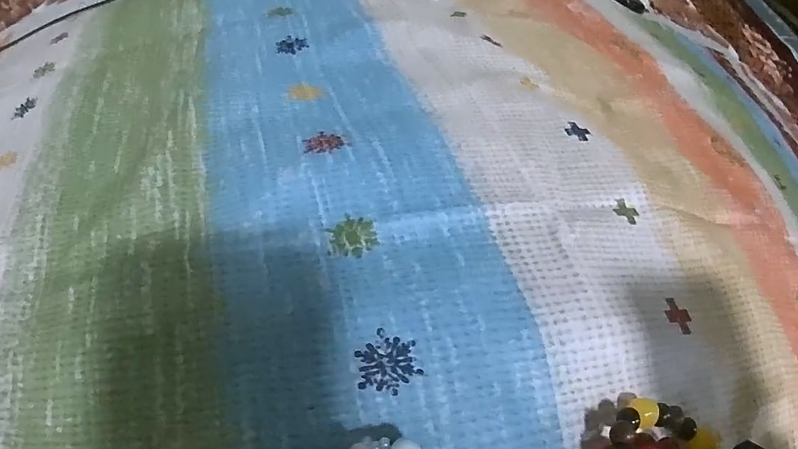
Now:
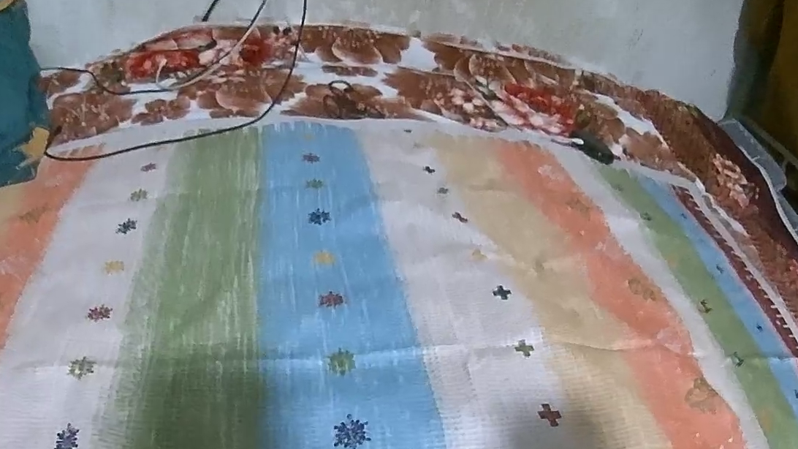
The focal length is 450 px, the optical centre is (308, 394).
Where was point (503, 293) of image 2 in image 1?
[579, 132]
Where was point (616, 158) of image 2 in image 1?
[645, 9]
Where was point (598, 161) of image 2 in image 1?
[628, 9]
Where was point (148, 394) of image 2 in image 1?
[39, 339]
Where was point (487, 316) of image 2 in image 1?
[565, 162]
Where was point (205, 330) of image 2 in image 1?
[125, 217]
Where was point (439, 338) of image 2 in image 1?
[506, 192]
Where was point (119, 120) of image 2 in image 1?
[32, 7]
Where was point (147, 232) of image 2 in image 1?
[49, 107]
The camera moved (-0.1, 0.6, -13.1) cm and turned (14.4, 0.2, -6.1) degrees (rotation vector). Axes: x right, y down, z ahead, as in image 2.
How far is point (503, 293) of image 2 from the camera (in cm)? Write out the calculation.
Match in image 1: (579, 132)
Lens distortion: too large to triangulate
Depth by eye: about 35.1 cm
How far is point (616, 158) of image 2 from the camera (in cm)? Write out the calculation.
Match in image 1: (645, 9)
Lens distortion: too large to triangulate
Depth by eye: about 57.5 cm
